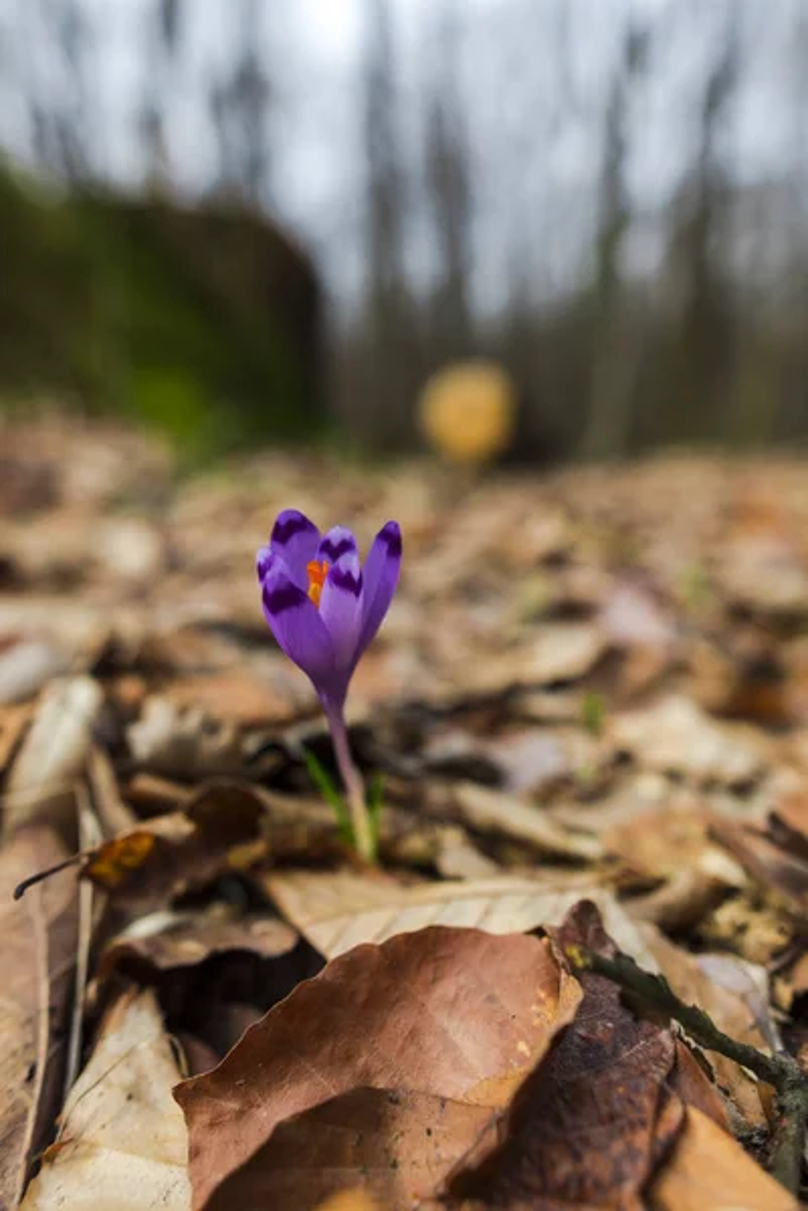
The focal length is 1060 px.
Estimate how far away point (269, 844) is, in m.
0.284
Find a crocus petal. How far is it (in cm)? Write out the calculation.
Position in the image: (380, 582)
Edges: (356, 658), (394, 521)
Apparent span = sqrt((394 - 356)^2 + (658 - 521)^2) = 142 px
Actual span: about 3.4 cm
Distance = focal length * actual span / apparent span = 1060 * 3.4 / 142 = 25.4 cm
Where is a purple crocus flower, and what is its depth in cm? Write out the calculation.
Position in the image: (330, 614)
Edges: (301, 513), (362, 848)
Apparent span = sqrt((362 - 301)^2 + (848 - 513)^2) = 341 px
Actual span: about 8.0 cm
Distance = focal length * actual span / apparent span = 1060 * 8.0 / 341 = 24.9 cm
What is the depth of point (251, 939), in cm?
25.5
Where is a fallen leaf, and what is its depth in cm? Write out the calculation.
Position in the image: (378, 1046)
Edges: (192, 1131), (556, 965)
Apparent span = sqrt((556 - 192)^2 + (1131 - 965)^2) = 400 px
Actual span: about 7.9 cm
Distance = focal length * actual span / apparent span = 1060 * 7.9 / 400 = 20.9 cm
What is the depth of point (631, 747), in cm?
40.8
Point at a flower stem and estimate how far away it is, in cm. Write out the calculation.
Position in the image: (352, 786)
Edges: (330, 705), (370, 860)
Apparent span = sqrt((370 - 330)^2 + (860 - 705)^2) = 160 px
Actual span: about 4.3 cm
Distance = focal length * actual span / apparent span = 1060 * 4.3 / 160 = 28.5 cm
